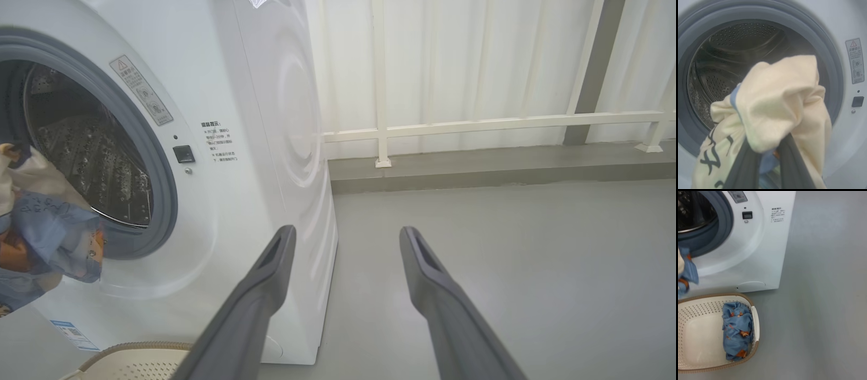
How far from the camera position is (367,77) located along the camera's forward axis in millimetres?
1162

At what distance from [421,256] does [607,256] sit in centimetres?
94.5

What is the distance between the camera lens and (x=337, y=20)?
108.8 centimetres

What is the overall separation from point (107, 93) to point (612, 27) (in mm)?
1516

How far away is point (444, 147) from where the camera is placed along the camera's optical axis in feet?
4.381

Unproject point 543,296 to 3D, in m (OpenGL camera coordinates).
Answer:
(0.496, -0.255, -0.602)

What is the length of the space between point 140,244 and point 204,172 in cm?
20.2

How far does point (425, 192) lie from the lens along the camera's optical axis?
1.133 m

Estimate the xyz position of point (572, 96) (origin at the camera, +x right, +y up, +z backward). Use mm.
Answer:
(942, 379, -1057)

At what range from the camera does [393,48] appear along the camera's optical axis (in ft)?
3.646

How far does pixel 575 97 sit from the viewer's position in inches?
41.37

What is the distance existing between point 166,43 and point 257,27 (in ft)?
0.387

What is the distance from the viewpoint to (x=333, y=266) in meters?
0.779

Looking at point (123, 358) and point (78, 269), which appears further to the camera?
point (123, 358)

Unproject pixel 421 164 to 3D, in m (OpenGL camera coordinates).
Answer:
(0.385, 0.114, -1.231)

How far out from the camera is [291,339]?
463 mm

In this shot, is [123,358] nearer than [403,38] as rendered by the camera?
Yes

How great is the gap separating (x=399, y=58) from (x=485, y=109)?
427 mm

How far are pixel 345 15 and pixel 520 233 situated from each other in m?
1.020

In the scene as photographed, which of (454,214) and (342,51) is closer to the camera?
(454,214)

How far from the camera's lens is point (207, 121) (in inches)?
11.64

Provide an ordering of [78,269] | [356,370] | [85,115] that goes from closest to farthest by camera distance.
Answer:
[78,269], [356,370], [85,115]

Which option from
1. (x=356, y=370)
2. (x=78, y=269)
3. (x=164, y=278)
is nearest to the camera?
(x=78, y=269)
